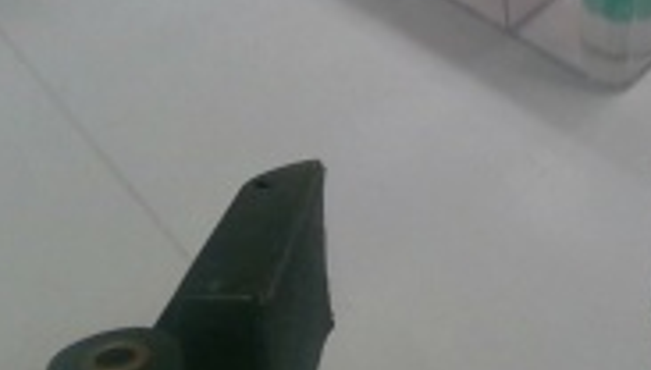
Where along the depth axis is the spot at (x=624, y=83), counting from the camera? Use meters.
~0.213 meters.
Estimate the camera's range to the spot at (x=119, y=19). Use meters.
~0.294 meters.
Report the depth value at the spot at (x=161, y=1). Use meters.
~0.293 meters.
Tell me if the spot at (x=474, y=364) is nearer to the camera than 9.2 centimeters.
No.
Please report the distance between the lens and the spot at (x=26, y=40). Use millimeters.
~299 millimeters.
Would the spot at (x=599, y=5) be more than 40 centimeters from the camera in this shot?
No.
